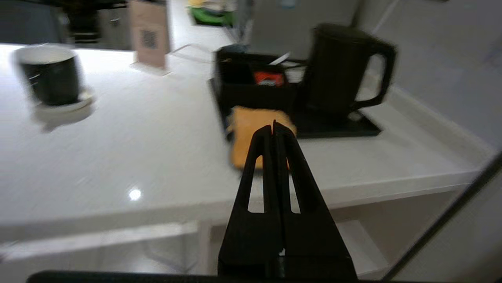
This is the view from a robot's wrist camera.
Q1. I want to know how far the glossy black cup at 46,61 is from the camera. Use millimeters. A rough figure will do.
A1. 426 mm

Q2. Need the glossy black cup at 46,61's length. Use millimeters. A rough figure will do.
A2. 114 mm

